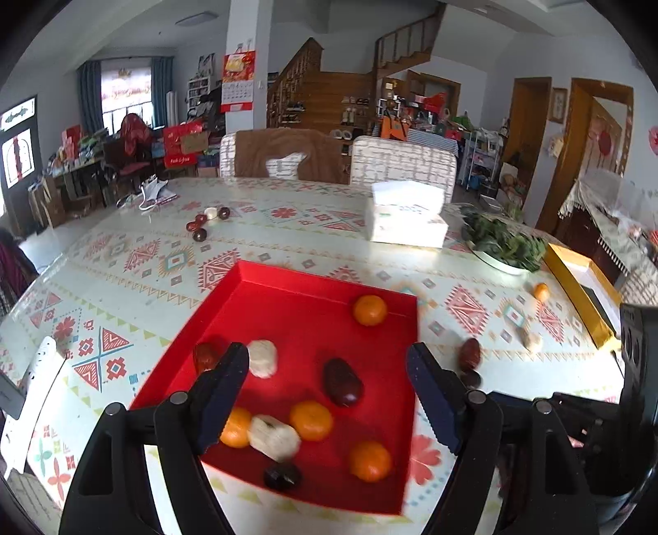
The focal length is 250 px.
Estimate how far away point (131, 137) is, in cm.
211.7
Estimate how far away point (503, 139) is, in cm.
274.5
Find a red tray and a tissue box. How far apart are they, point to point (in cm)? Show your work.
Red tray: pixel (298, 311), depth ~ 30.2 cm
Tissue box: pixel (389, 223), depth ~ 41.3 cm
Gap across the image ~ 19.2 cm
Depth gap = 41.3 - 30.2 = 11.1 cm
Total distance = sqrt(gap across the image**2 + depth gap**2) = sqrt(19.2**2 + 11.1**2) = 22.2 cm
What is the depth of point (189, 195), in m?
0.604
